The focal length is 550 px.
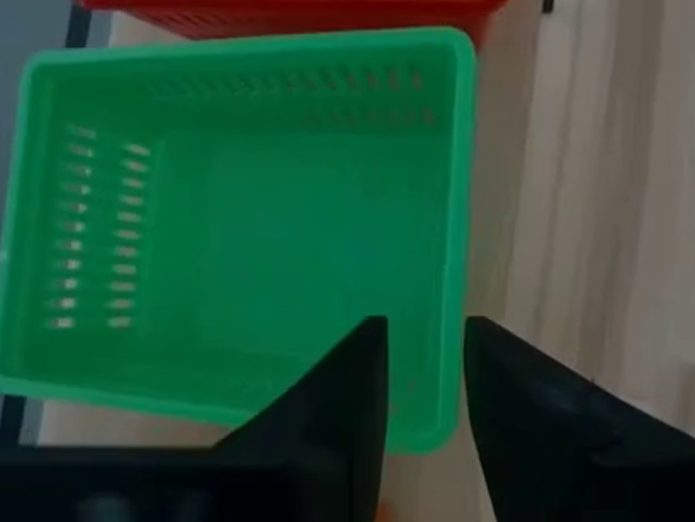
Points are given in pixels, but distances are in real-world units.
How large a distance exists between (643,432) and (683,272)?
0.30m

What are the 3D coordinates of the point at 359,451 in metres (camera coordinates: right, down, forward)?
(0.002, 0.023, 0.068)

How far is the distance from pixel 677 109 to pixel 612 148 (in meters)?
0.04

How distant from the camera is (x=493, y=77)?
1.151ft

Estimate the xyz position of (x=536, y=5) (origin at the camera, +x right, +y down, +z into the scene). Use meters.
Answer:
(0.123, -0.166, 0.345)

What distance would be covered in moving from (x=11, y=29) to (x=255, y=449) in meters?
1.76

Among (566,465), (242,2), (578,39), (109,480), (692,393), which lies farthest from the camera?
(578,39)

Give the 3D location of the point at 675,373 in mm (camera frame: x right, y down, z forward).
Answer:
(190, 65, 307)

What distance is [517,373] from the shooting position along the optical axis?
78mm

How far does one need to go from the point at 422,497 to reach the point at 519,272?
15.4 cm

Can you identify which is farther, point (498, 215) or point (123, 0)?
point (498, 215)

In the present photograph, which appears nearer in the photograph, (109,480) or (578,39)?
(109,480)

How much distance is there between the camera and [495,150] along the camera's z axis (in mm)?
347

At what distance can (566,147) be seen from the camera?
333 mm

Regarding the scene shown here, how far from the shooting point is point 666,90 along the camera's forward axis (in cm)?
31.7

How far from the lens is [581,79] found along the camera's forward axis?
1.094 feet

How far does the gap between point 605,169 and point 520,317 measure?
10.5cm

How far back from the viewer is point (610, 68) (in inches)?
12.93

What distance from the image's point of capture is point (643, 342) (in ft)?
1.03

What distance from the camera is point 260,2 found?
0.566 ft

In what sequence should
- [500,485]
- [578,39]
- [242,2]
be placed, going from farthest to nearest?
1. [578,39]
2. [242,2]
3. [500,485]

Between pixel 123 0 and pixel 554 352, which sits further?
pixel 554 352

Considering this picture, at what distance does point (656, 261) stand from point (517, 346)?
273 mm
